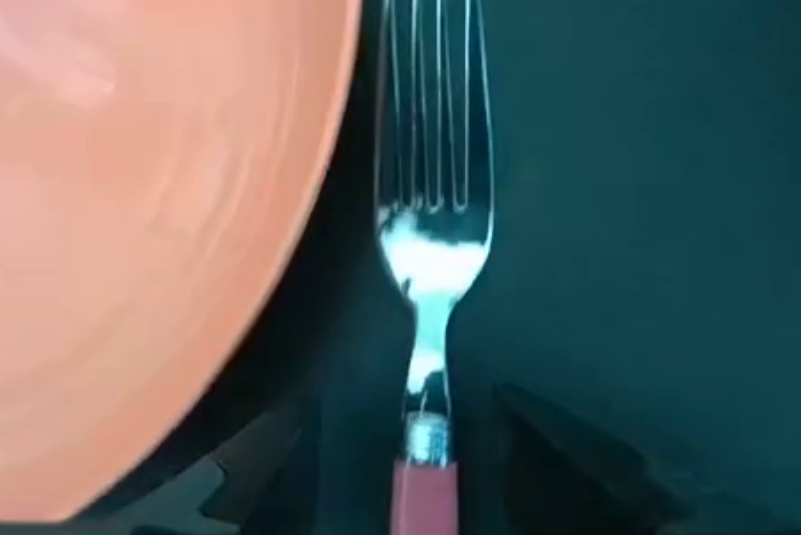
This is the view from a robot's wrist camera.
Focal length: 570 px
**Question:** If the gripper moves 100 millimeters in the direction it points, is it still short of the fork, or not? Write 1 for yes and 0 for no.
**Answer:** 0

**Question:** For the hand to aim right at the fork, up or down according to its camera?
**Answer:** Up

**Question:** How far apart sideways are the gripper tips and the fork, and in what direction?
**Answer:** Right 10 millimeters

